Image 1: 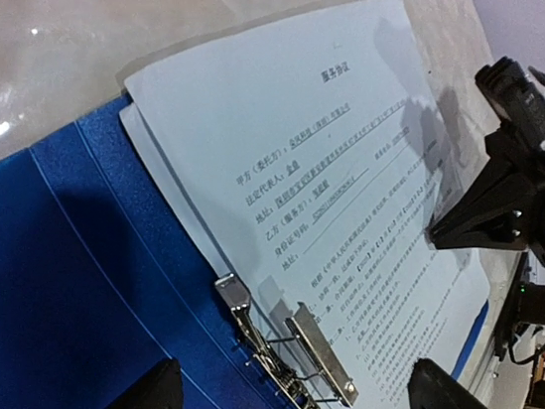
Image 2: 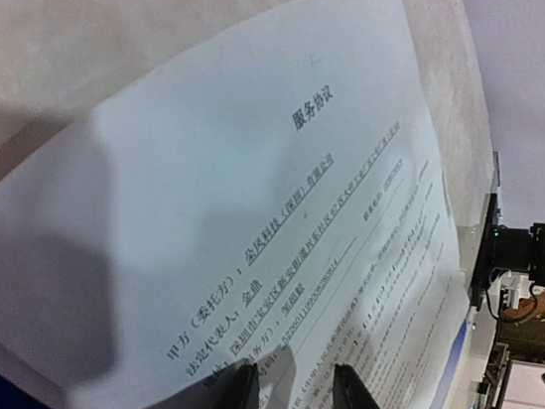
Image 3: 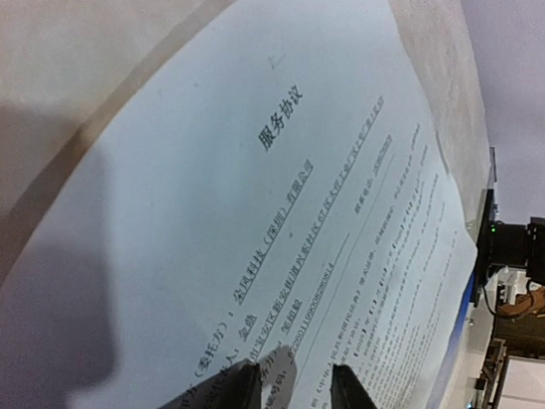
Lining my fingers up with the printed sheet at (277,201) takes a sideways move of 0.005 m left.
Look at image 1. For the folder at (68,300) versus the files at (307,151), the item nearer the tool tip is the folder.
